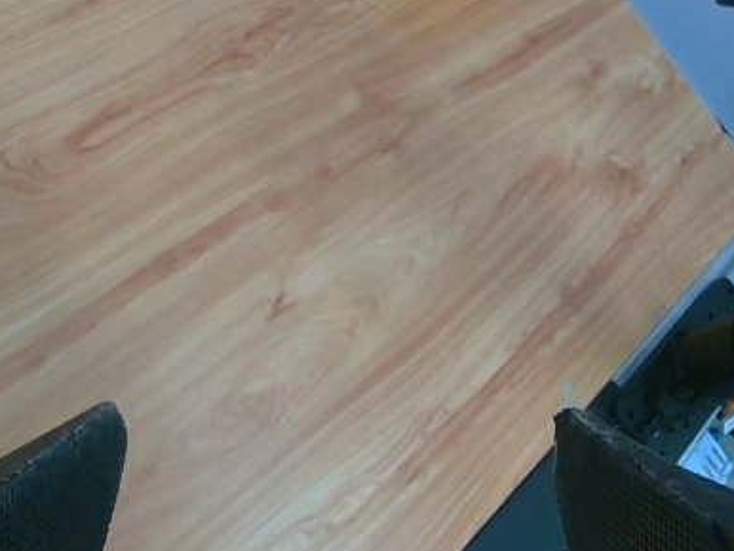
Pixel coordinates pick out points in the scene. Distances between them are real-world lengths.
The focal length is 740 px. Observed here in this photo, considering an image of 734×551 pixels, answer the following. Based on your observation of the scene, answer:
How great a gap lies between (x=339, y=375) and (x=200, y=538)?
137mm

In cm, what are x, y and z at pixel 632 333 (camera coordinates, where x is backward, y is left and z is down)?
(-61.6, -21.9, 4.9)

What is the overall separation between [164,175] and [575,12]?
44.3 centimetres

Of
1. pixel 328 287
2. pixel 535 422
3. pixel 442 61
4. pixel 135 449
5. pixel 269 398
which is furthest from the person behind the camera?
pixel 442 61

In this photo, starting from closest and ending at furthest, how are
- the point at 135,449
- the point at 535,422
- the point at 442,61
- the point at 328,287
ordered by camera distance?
the point at 135,449 < the point at 328,287 < the point at 535,422 < the point at 442,61

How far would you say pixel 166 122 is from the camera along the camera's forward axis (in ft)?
1.626

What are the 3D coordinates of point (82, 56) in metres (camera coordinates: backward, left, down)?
(-0.485, 0.185, -0.142)

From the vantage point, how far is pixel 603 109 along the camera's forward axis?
69.2cm

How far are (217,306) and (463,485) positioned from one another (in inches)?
8.09

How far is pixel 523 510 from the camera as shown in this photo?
513 millimetres

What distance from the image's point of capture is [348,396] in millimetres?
488

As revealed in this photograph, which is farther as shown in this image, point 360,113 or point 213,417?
point 360,113

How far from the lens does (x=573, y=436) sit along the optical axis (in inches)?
5.37

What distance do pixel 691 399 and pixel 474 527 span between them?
0.745 feet

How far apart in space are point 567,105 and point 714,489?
0.611 meters

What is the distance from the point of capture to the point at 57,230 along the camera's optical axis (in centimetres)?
44.0

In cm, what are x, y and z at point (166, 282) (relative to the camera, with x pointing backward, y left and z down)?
(-45.9, 12.5, 0.4)

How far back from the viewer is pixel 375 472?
47.7 centimetres

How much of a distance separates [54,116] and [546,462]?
410 mm

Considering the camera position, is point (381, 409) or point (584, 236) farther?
point (584, 236)

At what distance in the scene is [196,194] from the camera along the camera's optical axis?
0.488 metres

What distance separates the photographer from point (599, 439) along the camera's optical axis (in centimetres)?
12.4

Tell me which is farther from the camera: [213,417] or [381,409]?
[381,409]
